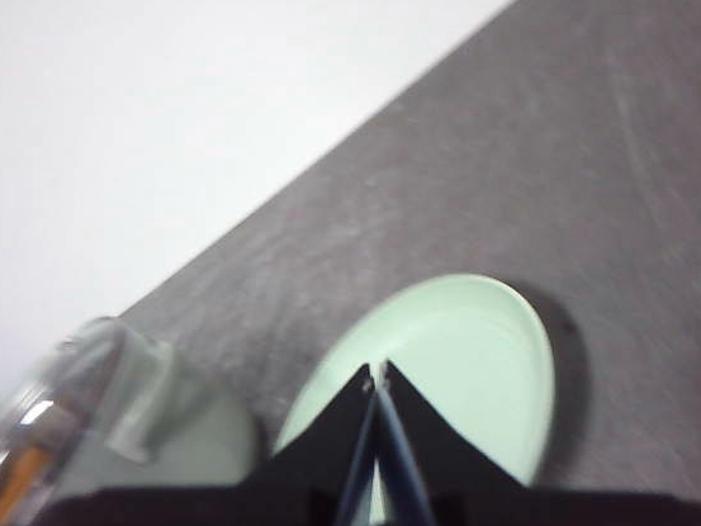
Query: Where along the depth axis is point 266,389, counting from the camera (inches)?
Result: 19.8
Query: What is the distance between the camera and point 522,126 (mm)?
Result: 487
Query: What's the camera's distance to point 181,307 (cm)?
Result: 85.3
